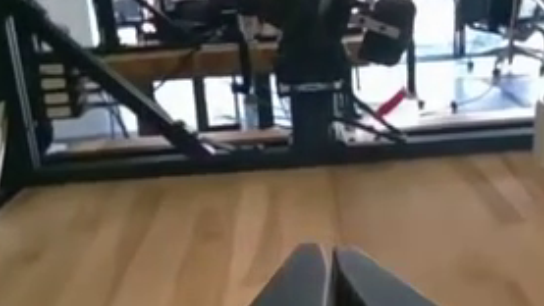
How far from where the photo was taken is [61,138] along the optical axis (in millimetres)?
852

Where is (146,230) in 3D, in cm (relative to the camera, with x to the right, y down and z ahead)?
(-12.2, 7.6, 62.3)

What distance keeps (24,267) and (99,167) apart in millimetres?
238

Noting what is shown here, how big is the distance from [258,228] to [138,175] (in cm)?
24.0

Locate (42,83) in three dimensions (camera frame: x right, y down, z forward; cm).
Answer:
(-28.3, -8.5, 79.2)

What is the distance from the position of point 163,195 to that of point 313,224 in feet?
0.646

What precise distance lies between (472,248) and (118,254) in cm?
31.0

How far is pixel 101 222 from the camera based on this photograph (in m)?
0.657

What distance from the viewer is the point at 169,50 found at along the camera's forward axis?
2017 millimetres

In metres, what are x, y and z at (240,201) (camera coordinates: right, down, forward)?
(-0.033, 0.051, 0.676)

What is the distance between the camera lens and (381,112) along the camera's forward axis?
822mm

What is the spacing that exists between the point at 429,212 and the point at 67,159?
1.507ft

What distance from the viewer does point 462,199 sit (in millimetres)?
638

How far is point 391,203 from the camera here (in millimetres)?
640

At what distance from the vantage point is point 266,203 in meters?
0.664

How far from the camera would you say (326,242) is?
564 millimetres

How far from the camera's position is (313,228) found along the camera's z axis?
1.950 feet

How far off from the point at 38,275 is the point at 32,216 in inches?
6.05
